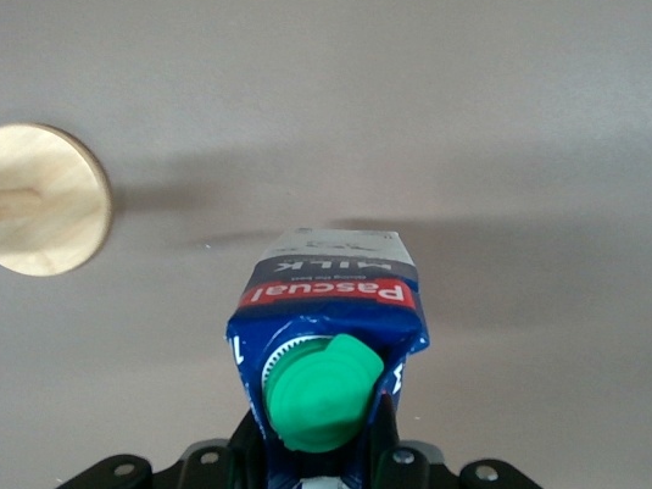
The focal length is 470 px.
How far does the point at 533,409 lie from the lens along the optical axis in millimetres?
404

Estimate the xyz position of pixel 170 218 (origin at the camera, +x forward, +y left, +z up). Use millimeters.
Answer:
(399, 129, 21)

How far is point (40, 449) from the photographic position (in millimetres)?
446

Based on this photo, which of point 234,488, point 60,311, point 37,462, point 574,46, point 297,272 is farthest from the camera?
point 37,462

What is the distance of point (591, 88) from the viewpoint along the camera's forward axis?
35.6 centimetres

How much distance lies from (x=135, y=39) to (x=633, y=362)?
19.24 inches

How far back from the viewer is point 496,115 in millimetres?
365

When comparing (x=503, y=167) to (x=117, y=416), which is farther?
(x=117, y=416)

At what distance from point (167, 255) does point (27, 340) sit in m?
0.154

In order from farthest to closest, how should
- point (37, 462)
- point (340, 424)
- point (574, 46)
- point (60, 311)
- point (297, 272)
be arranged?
1. point (37, 462)
2. point (60, 311)
3. point (574, 46)
4. point (297, 272)
5. point (340, 424)

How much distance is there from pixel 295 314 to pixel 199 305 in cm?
29.6

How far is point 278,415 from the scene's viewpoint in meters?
0.129

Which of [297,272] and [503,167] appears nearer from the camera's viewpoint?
[297,272]

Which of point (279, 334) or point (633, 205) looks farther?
point (633, 205)

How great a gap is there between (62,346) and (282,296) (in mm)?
367

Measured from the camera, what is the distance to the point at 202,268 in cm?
40.5

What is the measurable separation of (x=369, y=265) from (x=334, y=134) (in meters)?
0.230

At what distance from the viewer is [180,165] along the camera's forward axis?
15.38 inches

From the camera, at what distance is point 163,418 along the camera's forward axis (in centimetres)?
43.2

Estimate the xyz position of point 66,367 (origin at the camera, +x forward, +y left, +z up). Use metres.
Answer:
(0.430, 0.232, -0.111)

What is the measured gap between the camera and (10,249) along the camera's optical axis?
40.5 centimetres

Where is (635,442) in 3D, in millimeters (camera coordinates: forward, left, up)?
(402, -279, -178)

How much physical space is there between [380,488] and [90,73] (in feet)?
1.290
